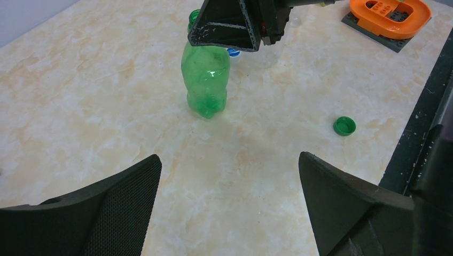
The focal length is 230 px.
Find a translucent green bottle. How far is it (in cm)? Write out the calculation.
Pixel: (205, 80)
Edge pixels: (184, 78), (227, 83)
Apparent span = sqrt((227 - 184)^2 + (83 - 78)^2) = 43 px
Actual span ≈ 5.6 cm
Depth = focal length * actual span / apparent span = 230 * 5.6 / 43 = 30.0 cm
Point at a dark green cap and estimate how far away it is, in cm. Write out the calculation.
Pixel: (344, 126)
Edge pixels: (336, 120), (353, 132)
Apparent span = sqrt((353 - 336)^2 + (132 - 120)^2) = 21 px
Actual span ≈ 3.1 cm
Depth = focal length * actual span / apparent span = 230 * 3.1 / 21 = 34.0 cm
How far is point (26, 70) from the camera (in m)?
0.431
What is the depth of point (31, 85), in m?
0.414
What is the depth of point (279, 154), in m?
0.346
